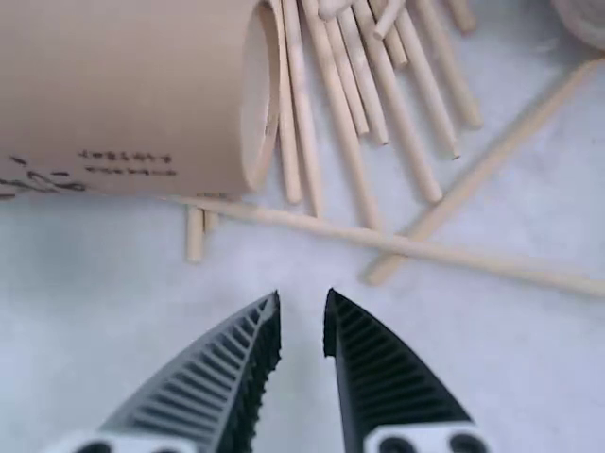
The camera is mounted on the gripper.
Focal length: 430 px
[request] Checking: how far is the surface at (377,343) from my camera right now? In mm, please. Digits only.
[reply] 109
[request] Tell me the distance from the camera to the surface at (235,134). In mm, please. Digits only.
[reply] 120
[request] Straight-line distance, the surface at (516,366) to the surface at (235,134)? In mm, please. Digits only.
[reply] 137
